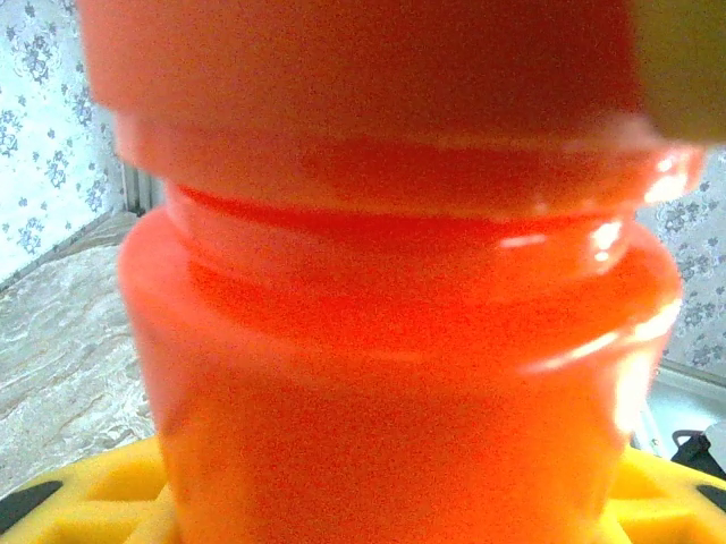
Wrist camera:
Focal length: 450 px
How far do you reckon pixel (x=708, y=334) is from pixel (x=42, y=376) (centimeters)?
Approximately 88.2 cm.
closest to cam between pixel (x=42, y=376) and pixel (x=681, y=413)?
Pixel (x=42, y=376).
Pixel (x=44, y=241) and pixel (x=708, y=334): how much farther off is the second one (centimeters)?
Approximately 12.0 cm.
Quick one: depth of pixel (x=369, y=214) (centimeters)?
Approximately 4.5 cm.
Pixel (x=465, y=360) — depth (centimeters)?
Approximately 4.4 cm.
